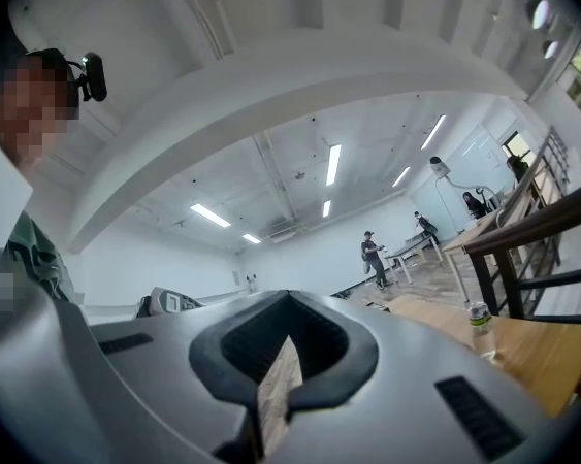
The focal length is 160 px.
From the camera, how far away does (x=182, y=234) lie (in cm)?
374.9

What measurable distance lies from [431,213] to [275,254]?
6.29m

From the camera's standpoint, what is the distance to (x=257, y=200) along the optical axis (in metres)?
4.17

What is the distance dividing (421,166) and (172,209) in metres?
7.95

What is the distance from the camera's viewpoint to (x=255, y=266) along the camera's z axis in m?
6.02

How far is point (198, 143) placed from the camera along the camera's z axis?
2.657 ft

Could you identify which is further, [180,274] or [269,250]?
[269,250]

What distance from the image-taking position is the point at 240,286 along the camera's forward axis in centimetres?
562.7

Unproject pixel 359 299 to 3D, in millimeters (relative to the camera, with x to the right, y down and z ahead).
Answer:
(1859, 1859, 3886)

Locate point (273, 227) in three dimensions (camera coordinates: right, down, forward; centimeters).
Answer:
(-65.8, -18.2, 615.5)

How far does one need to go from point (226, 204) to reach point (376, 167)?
5282 millimetres

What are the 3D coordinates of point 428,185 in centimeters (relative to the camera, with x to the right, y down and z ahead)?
(514.9, -163.5, 445.6)

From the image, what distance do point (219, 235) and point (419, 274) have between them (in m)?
5.99

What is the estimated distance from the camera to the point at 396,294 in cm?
288.1

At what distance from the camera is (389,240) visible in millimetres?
5453

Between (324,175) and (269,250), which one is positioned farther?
(269,250)

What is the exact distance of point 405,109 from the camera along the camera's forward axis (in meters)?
2.71

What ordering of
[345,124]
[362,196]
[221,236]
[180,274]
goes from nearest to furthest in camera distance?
1. [345,124]
2. [180,274]
3. [221,236]
4. [362,196]

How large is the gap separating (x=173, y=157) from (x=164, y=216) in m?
2.99

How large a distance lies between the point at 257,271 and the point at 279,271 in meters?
0.86

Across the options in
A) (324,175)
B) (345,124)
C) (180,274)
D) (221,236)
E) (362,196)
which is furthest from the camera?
(362,196)

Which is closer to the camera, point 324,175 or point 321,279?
point 324,175

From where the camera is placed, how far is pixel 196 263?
3.97m
